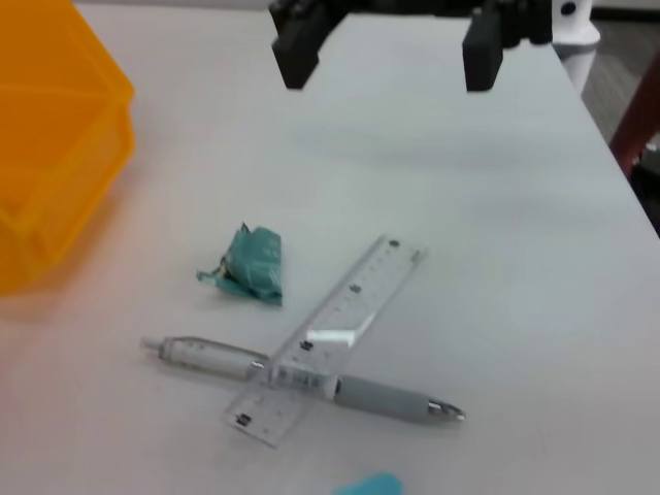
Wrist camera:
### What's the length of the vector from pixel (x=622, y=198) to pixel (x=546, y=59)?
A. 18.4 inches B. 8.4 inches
B

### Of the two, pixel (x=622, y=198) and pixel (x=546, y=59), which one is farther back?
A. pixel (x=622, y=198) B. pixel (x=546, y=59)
B

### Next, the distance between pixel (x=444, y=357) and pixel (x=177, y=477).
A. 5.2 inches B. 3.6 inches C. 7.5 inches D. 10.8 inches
A

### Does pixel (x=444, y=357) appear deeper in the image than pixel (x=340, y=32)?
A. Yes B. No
B

